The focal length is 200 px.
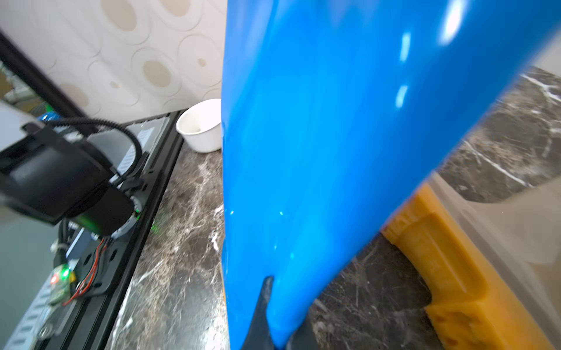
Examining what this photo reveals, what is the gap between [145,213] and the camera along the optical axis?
31.4 centimetres

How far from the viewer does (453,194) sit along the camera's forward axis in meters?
0.17

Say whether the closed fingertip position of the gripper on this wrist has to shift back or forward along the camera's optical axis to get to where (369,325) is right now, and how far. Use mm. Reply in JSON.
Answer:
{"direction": "forward", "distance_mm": 85}

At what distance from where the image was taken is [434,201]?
15.8cm

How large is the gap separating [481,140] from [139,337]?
49.7cm

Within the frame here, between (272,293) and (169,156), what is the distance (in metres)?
0.41

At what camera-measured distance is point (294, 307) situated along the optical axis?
0.223 feet

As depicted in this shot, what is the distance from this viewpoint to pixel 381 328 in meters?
0.18

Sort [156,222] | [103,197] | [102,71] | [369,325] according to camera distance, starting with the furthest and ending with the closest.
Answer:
[102,71] > [156,222] > [103,197] > [369,325]

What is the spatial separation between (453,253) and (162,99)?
0.60m

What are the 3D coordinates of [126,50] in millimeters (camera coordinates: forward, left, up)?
(421, 329, 249)

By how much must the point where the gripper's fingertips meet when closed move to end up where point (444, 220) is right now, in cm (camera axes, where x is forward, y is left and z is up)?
(5.6, -12.6, 1.7)

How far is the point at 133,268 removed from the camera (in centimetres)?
26.7

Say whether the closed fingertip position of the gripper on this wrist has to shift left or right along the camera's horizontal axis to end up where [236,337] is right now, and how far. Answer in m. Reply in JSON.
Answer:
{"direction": "left", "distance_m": 0.035}

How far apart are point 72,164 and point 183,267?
0.16 meters

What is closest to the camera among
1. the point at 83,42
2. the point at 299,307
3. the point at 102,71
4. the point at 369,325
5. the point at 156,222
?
the point at 299,307

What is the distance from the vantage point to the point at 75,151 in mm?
213

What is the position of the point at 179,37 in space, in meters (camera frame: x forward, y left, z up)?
(0.409, 0.209, 0.266)

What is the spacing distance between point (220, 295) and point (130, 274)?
0.14m

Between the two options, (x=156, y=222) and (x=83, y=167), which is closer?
(x=83, y=167)

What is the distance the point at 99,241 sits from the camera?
28.4 centimetres

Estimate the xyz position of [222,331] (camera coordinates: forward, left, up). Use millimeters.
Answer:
(199, 58, -150)

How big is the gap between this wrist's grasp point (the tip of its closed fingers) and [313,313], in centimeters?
13.0

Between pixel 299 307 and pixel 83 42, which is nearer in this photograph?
pixel 299 307

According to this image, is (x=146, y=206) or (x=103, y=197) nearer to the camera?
(x=103, y=197)

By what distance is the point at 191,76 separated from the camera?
46.6 cm

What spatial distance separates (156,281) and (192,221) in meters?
0.08
